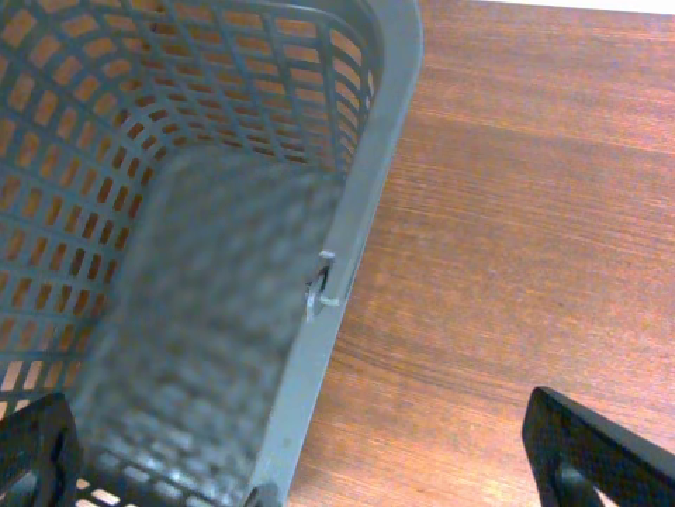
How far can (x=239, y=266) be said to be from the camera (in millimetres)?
464

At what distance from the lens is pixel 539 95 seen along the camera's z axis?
19.36 inches

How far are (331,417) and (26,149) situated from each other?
14.11 inches

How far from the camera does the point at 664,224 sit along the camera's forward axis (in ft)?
1.475

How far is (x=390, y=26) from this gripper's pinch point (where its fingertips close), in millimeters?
186

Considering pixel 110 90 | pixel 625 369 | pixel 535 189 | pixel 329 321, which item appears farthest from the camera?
pixel 535 189

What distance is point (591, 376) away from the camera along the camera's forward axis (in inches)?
16.91

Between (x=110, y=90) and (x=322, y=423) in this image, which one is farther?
(x=322, y=423)

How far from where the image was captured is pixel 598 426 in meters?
0.079

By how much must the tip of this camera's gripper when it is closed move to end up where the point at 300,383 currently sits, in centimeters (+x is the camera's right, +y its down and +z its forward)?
(-0.7, 2.1, 9.7)

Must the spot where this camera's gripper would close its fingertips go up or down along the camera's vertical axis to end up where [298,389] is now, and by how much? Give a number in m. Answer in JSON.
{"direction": "down", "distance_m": 0.023}

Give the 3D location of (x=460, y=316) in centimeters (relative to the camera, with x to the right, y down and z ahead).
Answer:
(11.9, 6.1, 45.5)

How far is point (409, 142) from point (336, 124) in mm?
150

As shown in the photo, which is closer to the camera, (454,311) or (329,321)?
(329,321)

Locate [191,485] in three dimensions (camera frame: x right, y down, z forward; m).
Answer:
(-0.140, 0.222, 0.425)

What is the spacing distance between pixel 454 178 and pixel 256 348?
26.7cm

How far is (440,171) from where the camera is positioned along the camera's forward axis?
0.488 metres

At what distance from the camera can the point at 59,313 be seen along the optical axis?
0.413 m

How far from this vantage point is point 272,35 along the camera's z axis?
287mm

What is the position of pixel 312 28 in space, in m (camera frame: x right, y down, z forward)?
(-0.017, -0.149, 0.302)

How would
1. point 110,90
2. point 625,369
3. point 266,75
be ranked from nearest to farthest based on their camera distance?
point 266,75 < point 110,90 < point 625,369

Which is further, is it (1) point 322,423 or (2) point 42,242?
(1) point 322,423

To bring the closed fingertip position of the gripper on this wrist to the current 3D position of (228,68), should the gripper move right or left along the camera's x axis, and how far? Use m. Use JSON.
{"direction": "left", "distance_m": 0.075}

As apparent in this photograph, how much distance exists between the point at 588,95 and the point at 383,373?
35.2 cm

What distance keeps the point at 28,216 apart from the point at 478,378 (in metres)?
0.424

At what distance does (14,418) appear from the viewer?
75 mm

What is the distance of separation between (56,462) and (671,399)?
48.8cm
